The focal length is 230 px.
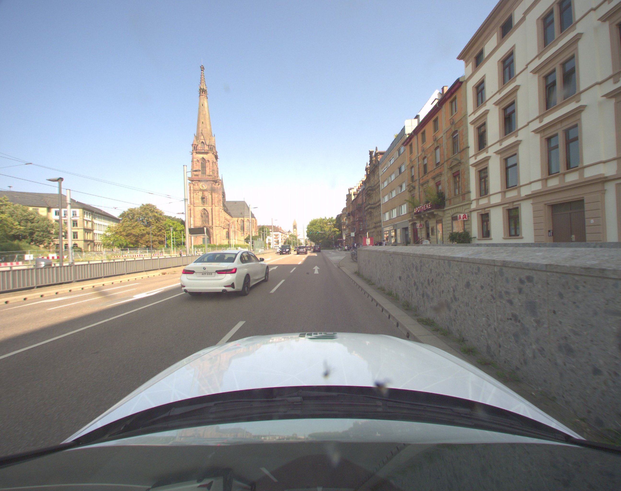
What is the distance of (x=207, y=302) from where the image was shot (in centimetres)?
605

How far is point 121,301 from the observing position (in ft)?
23.1

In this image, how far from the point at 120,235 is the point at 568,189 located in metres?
104

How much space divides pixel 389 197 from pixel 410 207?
11.9 metres

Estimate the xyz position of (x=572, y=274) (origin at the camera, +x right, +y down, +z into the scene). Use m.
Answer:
(2.06, 0.24, 1.86)

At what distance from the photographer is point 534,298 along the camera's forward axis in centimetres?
219

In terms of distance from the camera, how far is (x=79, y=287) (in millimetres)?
10721

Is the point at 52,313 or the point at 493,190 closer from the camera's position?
the point at 52,313

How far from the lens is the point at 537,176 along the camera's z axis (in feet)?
44.8

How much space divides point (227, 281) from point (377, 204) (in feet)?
152

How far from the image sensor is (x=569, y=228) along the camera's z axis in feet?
40.5

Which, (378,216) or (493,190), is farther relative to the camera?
(378,216)

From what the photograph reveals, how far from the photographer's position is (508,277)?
2.50 metres

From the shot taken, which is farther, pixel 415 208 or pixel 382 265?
pixel 415 208

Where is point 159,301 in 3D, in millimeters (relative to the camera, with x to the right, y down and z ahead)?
(-4575, 1650, 6826)

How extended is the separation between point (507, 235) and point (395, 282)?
49.8ft

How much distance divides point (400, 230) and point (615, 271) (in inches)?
1438

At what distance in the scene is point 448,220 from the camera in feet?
75.0

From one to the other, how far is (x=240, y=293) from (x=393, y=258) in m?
4.44

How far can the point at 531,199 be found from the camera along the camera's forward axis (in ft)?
46.9

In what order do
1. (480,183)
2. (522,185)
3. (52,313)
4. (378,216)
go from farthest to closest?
(378,216), (480,183), (522,185), (52,313)

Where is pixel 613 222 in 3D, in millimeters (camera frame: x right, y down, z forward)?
(13338, -963, 10362)

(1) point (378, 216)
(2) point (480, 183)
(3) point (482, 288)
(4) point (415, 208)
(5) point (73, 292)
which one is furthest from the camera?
(1) point (378, 216)
